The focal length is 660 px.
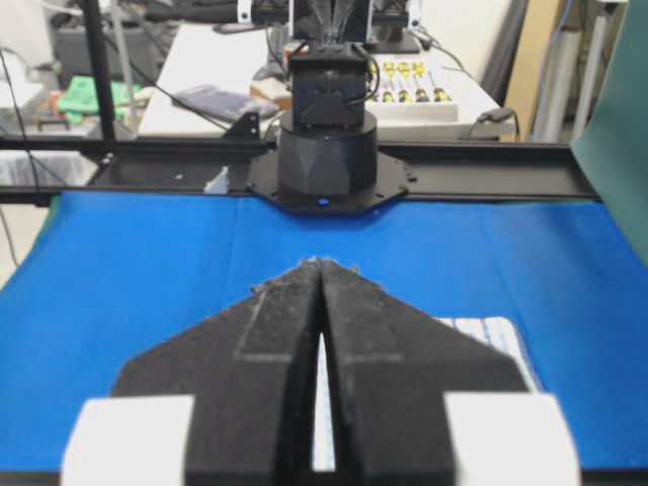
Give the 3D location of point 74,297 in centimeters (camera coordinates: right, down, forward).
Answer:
(-23.3, 4.2, 62.5)

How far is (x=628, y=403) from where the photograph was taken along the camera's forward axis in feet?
1.70

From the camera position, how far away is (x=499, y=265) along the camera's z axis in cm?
69.2

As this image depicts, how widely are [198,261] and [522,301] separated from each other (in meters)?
0.33

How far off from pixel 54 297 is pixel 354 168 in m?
0.36

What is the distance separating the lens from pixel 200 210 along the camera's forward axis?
2.568 feet

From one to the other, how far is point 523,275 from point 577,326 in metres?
0.09

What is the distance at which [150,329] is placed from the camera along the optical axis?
586 mm

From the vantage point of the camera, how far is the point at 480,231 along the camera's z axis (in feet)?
2.48

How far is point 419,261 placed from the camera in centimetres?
69.6

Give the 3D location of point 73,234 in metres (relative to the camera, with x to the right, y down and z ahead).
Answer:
(-0.272, -0.020, 0.726)

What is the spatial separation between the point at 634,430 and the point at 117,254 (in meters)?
0.51

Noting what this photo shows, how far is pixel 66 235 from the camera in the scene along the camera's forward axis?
724 millimetres

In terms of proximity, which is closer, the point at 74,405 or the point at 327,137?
the point at 74,405

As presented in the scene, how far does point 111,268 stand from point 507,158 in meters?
0.58

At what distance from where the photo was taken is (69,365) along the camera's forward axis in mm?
543

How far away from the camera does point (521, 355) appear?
0.56 m

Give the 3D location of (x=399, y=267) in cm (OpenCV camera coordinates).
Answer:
(8.2, 1.6, 68.3)

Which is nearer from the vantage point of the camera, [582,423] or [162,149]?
[582,423]

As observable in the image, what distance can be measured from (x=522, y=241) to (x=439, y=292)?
0.494 ft

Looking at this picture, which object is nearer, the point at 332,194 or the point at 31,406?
the point at 31,406
